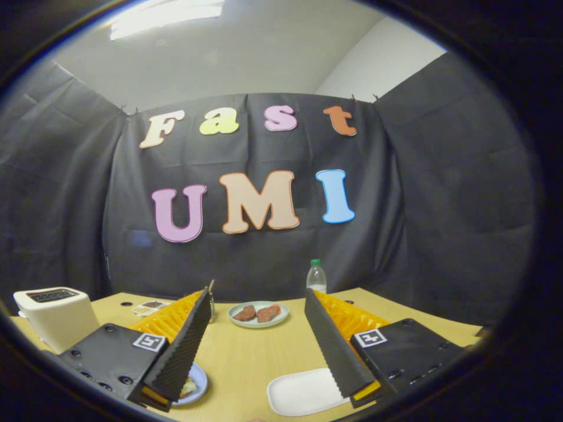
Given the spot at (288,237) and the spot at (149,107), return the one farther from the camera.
the spot at (149,107)
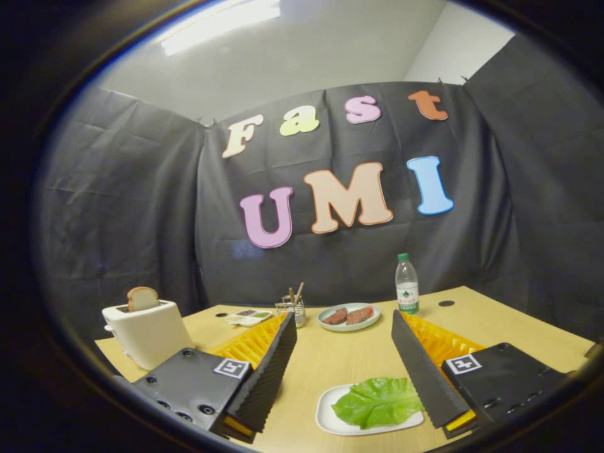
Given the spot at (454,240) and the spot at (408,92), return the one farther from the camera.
the spot at (408,92)
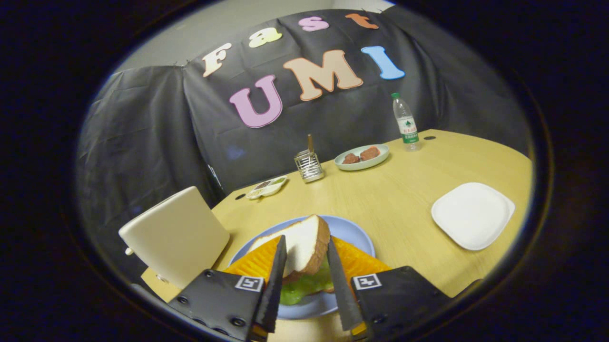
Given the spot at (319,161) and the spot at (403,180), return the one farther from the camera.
the spot at (319,161)
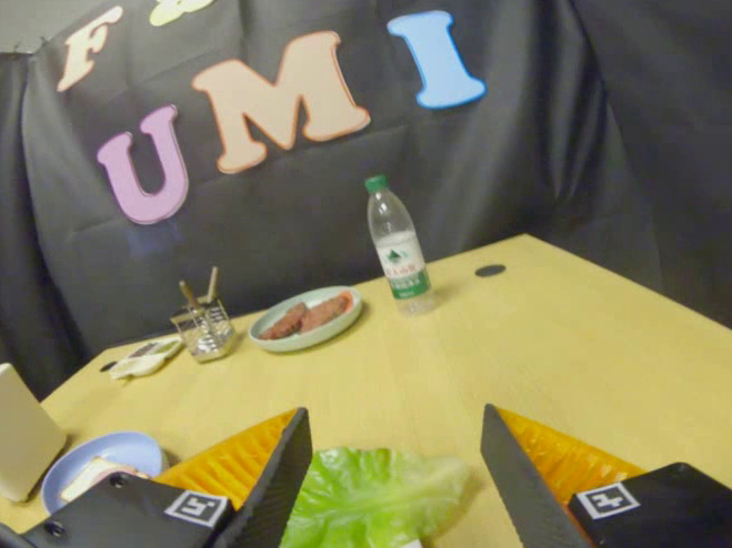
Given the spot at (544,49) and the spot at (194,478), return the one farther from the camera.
the spot at (544,49)
